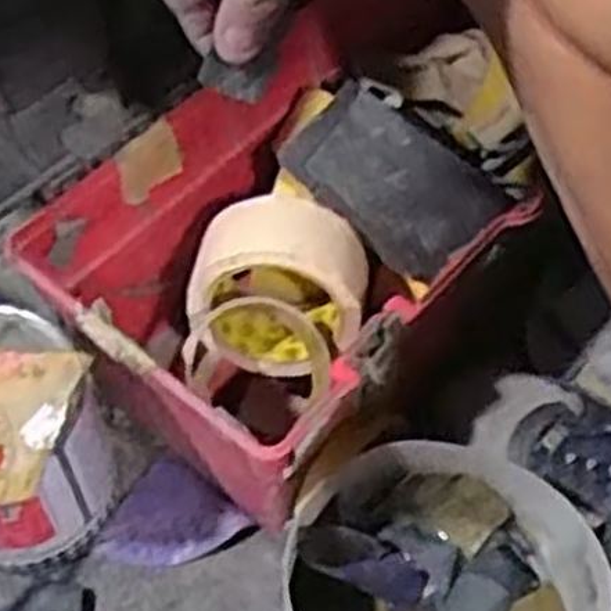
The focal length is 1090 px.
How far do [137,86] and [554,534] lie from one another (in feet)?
1.112

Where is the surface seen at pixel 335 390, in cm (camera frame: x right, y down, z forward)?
(1.5, 4.1, 53.5)

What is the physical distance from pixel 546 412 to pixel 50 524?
0.957 ft

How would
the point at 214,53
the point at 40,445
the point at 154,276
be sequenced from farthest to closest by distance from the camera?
the point at 154,276
the point at 40,445
the point at 214,53

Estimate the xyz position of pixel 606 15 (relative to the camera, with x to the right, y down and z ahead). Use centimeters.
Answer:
(11.1, -10.7, 39.1)

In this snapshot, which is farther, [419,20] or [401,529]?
[419,20]

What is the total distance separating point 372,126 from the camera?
647 mm

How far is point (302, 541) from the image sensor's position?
22.61 inches

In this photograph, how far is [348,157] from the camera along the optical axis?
63.2 cm

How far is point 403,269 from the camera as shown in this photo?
651 mm

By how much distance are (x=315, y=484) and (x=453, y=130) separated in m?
0.298

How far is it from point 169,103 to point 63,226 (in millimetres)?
98

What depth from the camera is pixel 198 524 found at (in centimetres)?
64.9

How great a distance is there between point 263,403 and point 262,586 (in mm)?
107

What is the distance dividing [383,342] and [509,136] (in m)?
0.219

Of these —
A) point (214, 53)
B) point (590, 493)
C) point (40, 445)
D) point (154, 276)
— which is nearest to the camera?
point (214, 53)

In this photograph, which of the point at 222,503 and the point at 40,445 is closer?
the point at 40,445

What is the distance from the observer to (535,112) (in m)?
0.474

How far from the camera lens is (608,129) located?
0.455 m

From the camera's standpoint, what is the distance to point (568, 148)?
466 mm

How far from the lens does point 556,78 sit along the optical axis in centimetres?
45.2

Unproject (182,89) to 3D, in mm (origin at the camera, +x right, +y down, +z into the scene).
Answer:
(-72, -127, 641)
